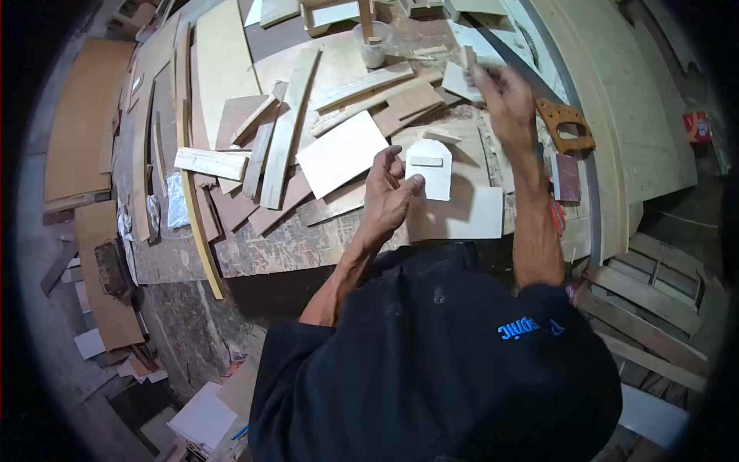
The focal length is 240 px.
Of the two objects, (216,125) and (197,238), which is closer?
(216,125)

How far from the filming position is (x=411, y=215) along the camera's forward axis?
431mm

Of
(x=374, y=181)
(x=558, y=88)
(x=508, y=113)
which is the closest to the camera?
(x=508, y=113)

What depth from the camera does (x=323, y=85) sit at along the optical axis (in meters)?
0.415

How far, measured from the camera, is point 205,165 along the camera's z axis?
410mm

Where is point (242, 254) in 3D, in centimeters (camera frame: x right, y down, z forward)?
(-31.6, 5.9, 48.8)

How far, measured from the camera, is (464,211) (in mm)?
419

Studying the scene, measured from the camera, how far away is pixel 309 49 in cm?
40.1

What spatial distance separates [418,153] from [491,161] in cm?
19.6

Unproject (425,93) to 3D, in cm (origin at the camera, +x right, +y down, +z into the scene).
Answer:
(8.8, -25.0, 37.8)

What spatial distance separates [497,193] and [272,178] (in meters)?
0.438

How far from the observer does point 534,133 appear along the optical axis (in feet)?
0.692

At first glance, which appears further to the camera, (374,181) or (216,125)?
(216,125)

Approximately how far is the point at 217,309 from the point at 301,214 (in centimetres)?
180.9

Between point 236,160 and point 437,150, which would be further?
point 236,160

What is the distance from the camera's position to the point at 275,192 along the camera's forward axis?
42.8 centimetres

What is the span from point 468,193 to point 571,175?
0.262 meters

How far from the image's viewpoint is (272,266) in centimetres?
48.6

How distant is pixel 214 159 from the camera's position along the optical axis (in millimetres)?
411

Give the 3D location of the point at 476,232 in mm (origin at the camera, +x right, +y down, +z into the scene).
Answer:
(188, 5, 422)

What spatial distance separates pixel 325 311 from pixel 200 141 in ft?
1.608

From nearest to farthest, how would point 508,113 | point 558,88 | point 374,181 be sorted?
point 508,113
point 374,181
point 558,88

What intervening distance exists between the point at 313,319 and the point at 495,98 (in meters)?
0.387
